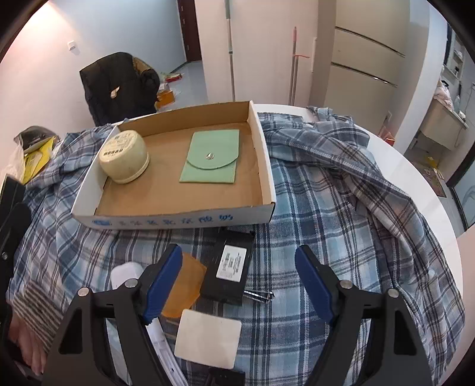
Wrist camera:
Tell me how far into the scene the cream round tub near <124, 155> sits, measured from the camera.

19.8 cm or so.

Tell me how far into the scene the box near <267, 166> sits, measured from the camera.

17.6 cm or so.

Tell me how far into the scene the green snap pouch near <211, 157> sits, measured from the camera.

23.5 cm or so.

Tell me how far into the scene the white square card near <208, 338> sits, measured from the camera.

10.9 cm or so.

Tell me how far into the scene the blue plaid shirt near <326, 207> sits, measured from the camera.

19.5 cm or so.

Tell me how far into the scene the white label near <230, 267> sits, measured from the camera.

14.0 cm or so.

